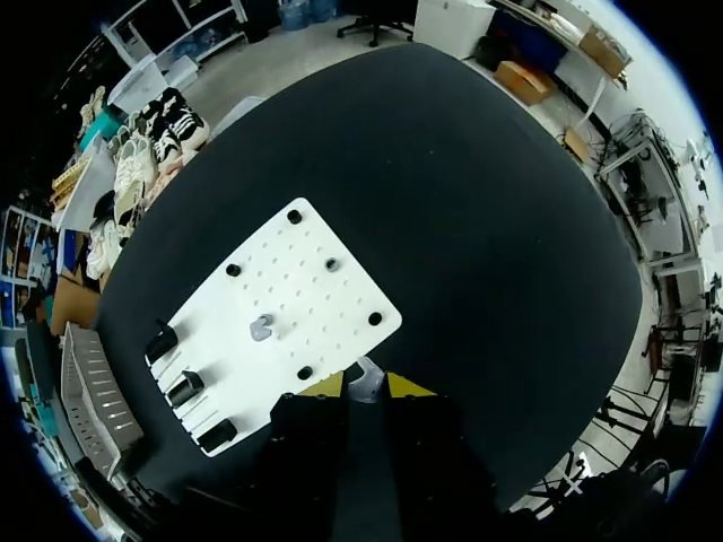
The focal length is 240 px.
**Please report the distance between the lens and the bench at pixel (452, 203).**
22.8 cm from the camera.

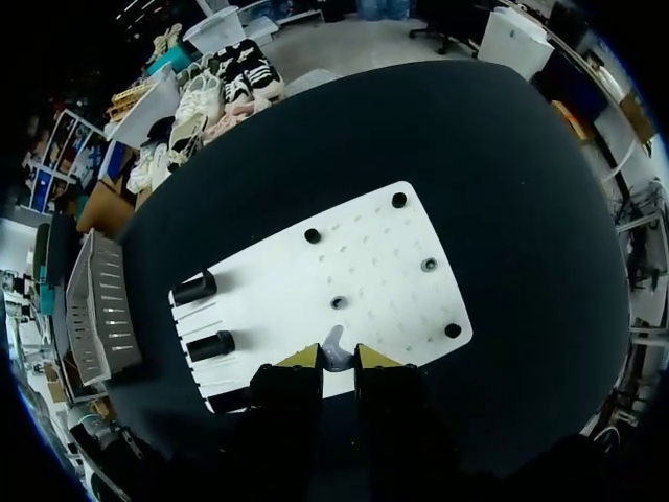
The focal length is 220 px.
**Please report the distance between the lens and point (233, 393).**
16.8 cm from the camera.

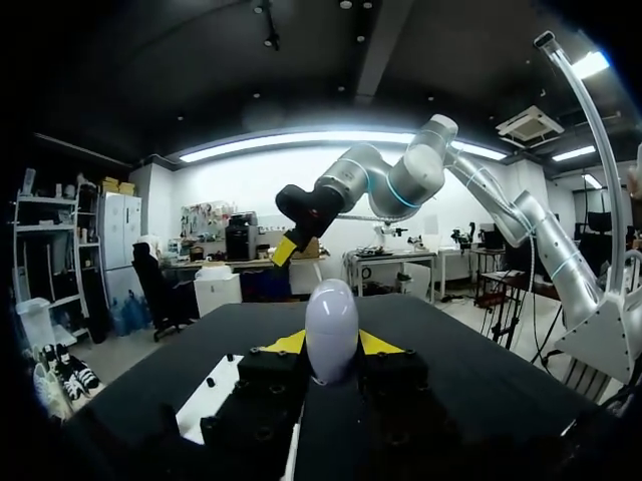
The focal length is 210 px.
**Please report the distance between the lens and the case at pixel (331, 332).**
8.9 cm from the camera.

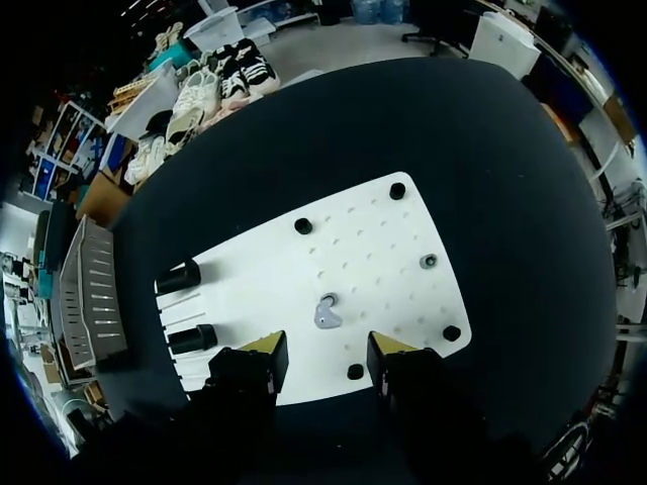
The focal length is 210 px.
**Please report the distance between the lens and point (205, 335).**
14.5 cm from the camera.

